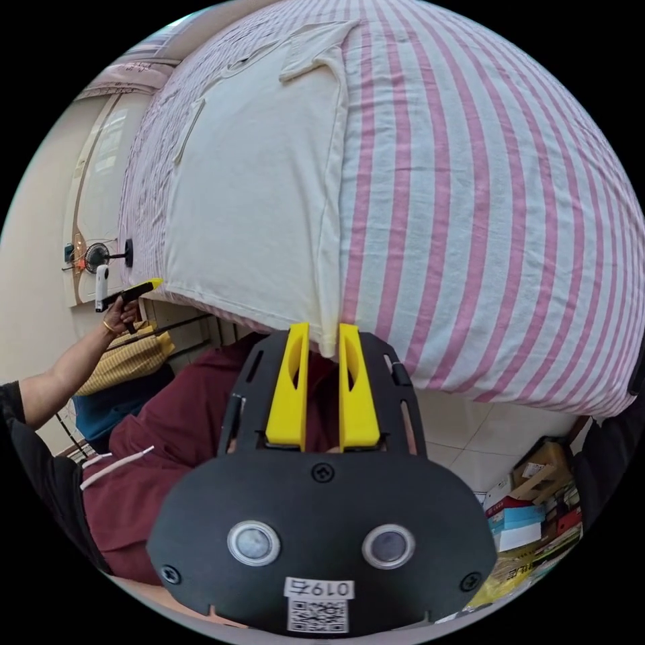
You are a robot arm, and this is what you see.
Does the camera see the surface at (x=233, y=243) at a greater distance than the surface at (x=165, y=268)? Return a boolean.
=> false
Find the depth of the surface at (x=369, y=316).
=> around 22.3 centimetres
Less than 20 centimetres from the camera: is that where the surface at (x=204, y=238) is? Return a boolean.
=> false
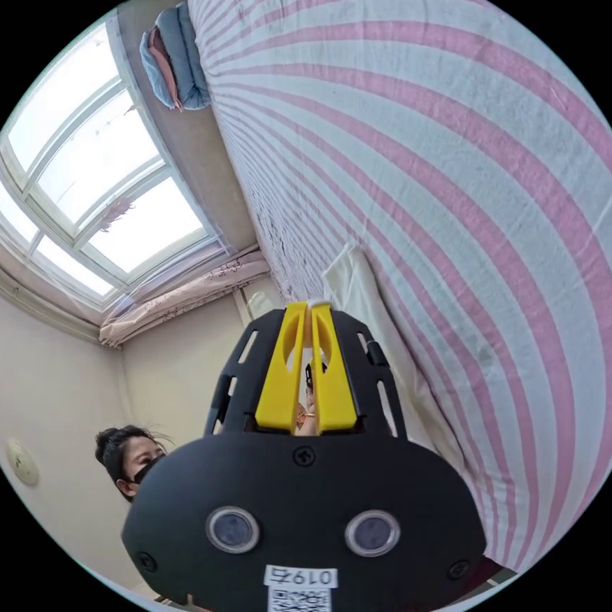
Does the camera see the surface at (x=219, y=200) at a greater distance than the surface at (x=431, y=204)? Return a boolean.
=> true
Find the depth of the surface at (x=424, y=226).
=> around 12.5 centimetres
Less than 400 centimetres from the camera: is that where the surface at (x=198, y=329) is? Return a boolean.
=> true
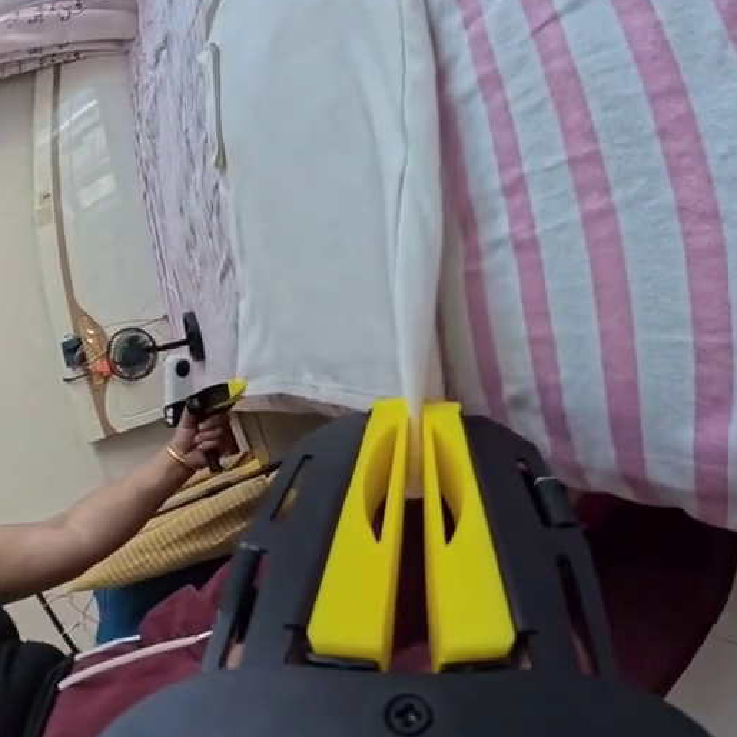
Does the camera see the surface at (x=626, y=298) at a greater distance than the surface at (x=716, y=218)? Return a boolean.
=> true
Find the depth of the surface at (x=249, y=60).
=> around 47.5 centimetres
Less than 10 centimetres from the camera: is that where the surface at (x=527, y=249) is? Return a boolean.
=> false
